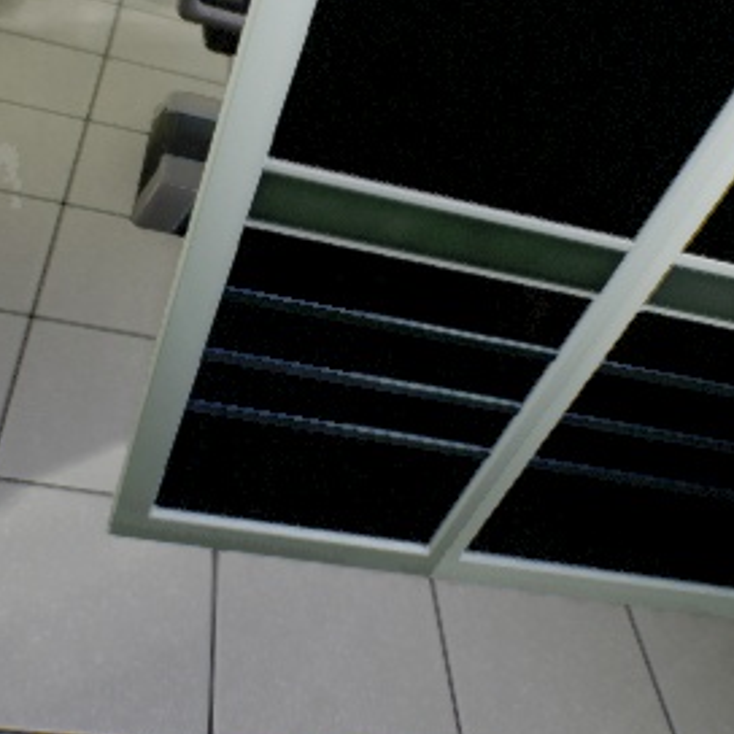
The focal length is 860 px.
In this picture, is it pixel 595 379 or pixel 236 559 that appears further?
pixel 236 559

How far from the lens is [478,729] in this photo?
6.09ft

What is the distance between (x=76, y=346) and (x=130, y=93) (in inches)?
52.7

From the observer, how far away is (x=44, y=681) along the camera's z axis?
1595mm

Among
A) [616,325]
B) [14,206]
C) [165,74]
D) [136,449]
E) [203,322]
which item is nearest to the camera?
[203,322]

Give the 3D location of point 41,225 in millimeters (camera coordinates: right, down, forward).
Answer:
(-947, -415, 2393)

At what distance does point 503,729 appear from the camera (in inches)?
73.9

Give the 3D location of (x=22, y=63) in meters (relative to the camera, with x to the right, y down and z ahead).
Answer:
(-1.26, -1.12, 2.94)

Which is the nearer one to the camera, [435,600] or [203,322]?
[203,322]

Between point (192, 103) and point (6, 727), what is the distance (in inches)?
80.4

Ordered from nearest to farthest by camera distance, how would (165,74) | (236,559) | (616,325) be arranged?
(616,325), (236,559), (165,74)

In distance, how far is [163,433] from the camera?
5.31 feet

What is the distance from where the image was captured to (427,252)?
1.39 m

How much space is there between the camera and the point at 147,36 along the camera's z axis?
340 centimetres

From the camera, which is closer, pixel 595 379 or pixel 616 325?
pixel 616 325

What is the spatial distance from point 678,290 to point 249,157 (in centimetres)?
77

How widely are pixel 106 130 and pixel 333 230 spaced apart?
181 centimetres

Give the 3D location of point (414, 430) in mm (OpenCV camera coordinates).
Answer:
(84, 112, 1728)

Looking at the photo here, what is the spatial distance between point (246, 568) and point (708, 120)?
4.12ft

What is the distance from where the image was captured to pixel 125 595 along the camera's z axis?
1759 mm

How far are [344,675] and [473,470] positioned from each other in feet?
1.58

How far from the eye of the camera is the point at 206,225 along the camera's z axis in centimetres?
128

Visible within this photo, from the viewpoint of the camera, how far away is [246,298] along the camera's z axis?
1.42m
